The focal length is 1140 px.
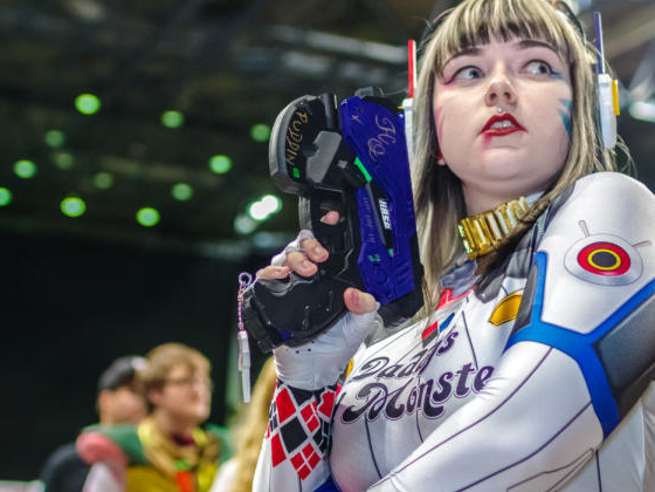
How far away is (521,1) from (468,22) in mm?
74

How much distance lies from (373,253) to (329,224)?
0.21 feet

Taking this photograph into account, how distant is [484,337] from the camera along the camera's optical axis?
1307mm

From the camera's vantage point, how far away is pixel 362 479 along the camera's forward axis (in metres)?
1.36

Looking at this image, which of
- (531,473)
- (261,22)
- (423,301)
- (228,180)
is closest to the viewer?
(531,473)

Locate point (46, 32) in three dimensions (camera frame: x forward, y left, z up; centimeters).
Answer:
(910, 225, 170)

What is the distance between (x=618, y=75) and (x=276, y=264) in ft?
35.1

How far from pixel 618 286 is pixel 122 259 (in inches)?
545

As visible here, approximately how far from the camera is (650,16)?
10410 mm

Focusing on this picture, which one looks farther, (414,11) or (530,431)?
(414,11)

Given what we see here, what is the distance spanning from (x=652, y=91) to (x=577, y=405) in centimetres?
905

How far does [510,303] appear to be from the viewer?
1.31m

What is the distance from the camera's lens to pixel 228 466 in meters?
3.70

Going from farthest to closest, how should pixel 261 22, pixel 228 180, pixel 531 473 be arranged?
pixel 228 180 > pixel 261 22 > pixel 531 473

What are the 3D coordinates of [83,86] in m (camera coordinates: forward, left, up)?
(10.85, 2.32, 1.52)

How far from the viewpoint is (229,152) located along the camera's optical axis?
40.8 ft

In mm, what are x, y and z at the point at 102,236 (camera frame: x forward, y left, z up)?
(14687, 2913, 128)

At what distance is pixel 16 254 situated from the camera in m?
14.0

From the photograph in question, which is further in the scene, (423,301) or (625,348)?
(423,301)

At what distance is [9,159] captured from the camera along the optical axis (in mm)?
12500

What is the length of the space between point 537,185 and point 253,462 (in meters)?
2.14

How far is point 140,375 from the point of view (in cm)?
472

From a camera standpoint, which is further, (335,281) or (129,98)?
(129,98)
